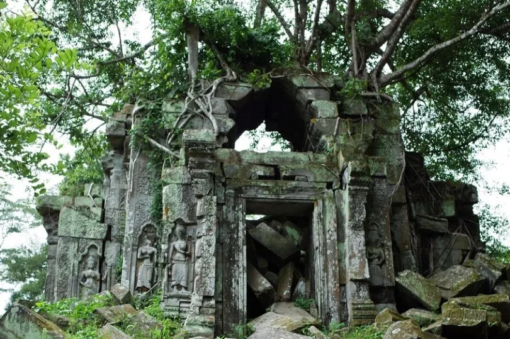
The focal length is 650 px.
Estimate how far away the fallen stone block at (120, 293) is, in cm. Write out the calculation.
Opposite edges: (109, 291), (130, 291)
Physical size ≈ 28.8 cm
Size in pixels = 130 - 109 = 21 px
Distance from the camera = focal length * physical size / size in pixels = 650 * 28.8 / 21 = 891.4 cm
